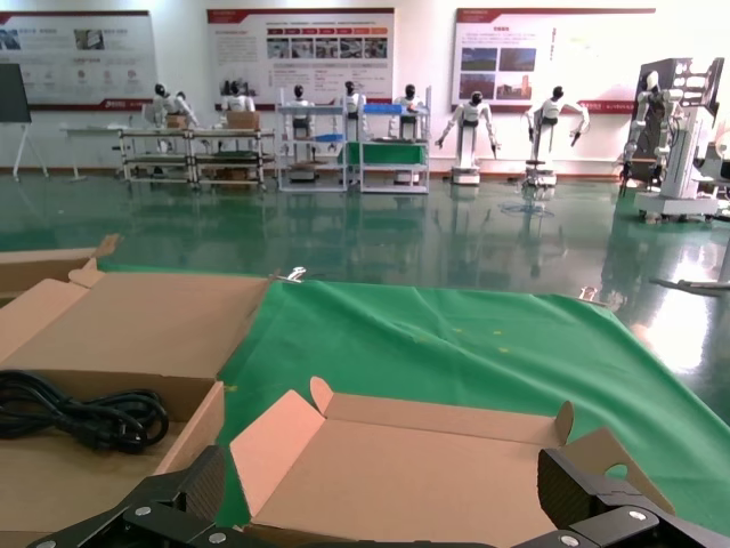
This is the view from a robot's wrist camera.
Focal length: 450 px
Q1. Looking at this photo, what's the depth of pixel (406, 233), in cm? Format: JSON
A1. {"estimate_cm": 373}

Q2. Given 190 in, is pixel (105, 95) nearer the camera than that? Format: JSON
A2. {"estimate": false}

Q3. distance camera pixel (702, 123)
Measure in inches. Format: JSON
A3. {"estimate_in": 150}

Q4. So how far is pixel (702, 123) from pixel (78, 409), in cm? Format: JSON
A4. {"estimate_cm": 485}

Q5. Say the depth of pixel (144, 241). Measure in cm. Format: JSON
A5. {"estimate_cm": 345}

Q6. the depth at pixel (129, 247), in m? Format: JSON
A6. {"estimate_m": 3.32}

